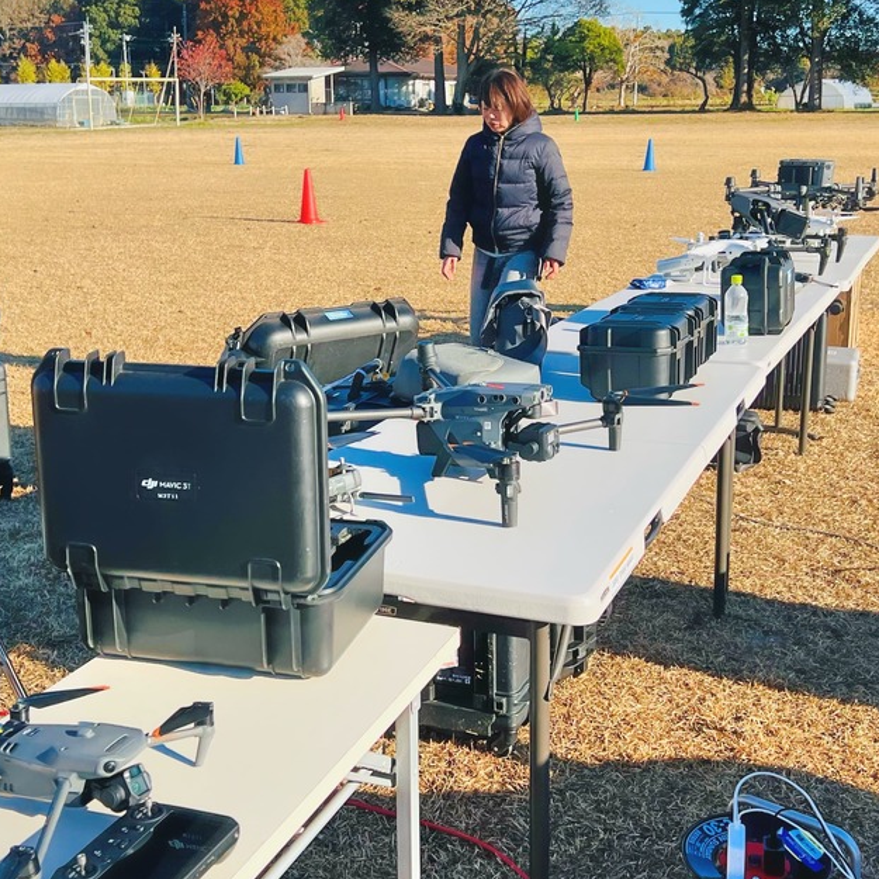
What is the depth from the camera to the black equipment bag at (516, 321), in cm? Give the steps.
Opposite edges: (531, 279), (507, 356)
True size parallel to the image plane ≈ 25.0 cm
Size in the image = √((531 - 507)² + (356 - 279)²) = 81 px
Focal length ≈ 1220 px
Depth = focal length · true size / size in the image = 1220 · 25.0 / 81 = 376.5 cm
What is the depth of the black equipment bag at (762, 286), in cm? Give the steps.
Opposite edges: (761, 249), (761, 335)
True size parallel to the image plane ≈ 30.0 cm
Size in the image = 335 - 249 = 86 px
Depth = focal length · true size / size in the image = 1220 · 30.0 / 86 = 425.6 cm
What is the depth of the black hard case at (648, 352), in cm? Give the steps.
Opposite edges: (578, 345), (716, 345)
True size parallel to the image plane ≈ 37.8 cm
Size in the image = 716 - 578 = 138 px
Depth = focal length · true size / size in the image = 1220 · 37.8 / 138 = 334.2 cm
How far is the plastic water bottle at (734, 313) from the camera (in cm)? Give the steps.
Opposite edges: (736, 273), (736, 345)
True size parallel to the image plane ≈ 25.1 cm
Size in the image = 345 - 273 = 72 px
Depth = focal length · true size / size in the image = 1220 · 25.1 / 72 = 425.3 cm
